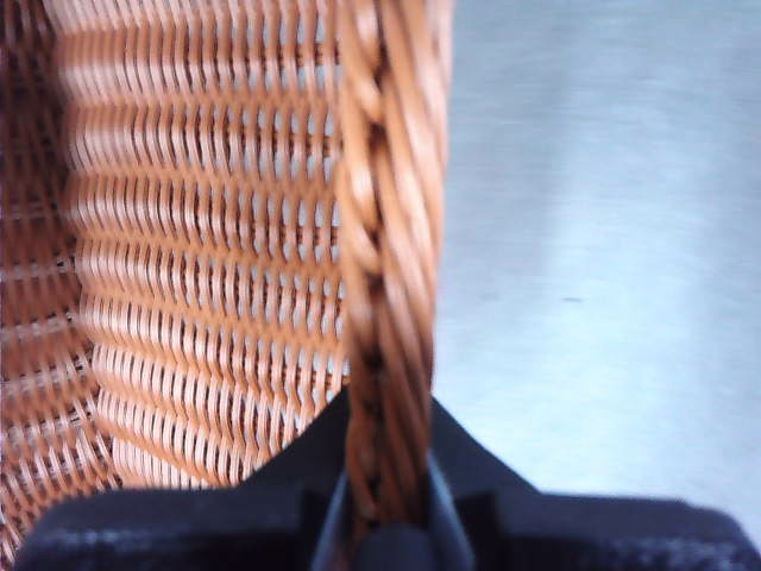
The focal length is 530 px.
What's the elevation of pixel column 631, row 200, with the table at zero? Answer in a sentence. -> Its height is 0.0 centimetres.
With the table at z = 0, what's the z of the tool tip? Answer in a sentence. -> The drop is 21.9 centimetres.
